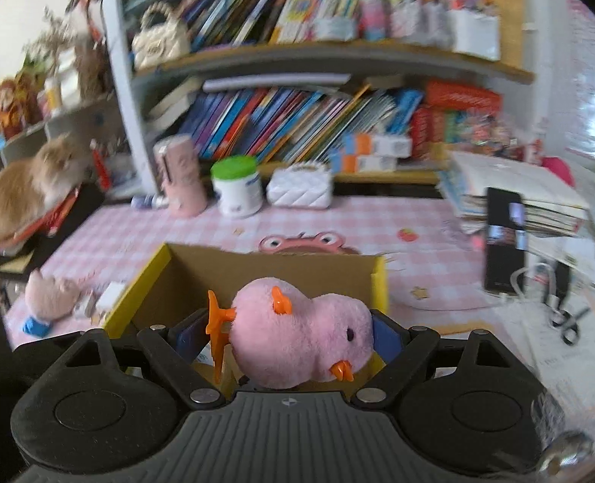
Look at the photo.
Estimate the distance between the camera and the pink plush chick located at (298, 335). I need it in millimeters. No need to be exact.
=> 104
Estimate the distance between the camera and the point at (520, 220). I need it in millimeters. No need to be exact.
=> 335
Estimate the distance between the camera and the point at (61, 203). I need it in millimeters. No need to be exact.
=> 553
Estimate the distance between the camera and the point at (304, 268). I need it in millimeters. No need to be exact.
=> 278
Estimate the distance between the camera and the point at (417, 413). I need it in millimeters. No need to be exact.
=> 49
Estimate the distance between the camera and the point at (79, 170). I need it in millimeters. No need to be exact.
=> 614
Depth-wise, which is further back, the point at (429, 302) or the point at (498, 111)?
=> point at (498, 111)
